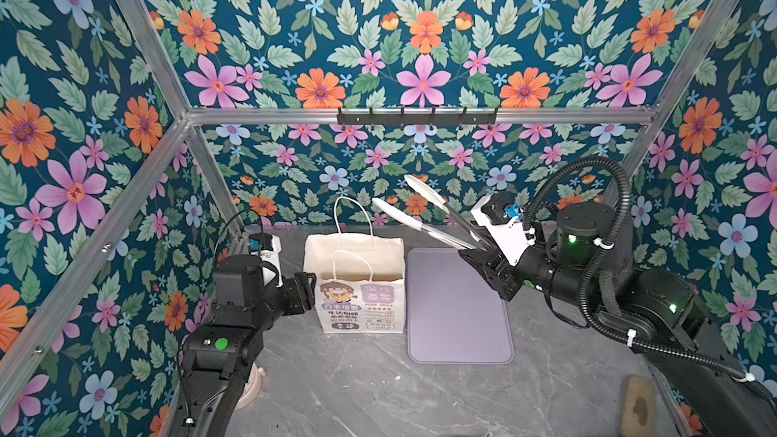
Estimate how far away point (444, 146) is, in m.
1.045
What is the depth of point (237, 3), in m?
0.766
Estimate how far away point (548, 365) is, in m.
0.936
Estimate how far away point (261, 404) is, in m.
0.883
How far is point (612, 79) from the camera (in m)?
0.896
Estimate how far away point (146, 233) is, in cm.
84.9
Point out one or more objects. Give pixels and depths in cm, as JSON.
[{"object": "black hook rail", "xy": [369, 118], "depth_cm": 93.4}]
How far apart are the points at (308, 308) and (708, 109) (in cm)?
94.7
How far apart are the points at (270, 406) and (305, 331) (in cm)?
20.5
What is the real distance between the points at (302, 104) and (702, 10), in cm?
90.5
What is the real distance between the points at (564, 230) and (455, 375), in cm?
61.3
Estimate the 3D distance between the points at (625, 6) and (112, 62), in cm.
104.4
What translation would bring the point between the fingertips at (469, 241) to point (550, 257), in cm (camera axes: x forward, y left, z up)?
-11.7, -7.8, -2.6
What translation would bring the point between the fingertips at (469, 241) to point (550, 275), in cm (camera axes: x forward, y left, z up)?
-12.5, -7.5, -4.8
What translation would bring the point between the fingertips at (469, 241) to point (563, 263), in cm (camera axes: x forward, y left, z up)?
-15.7, -7.6, -3.3
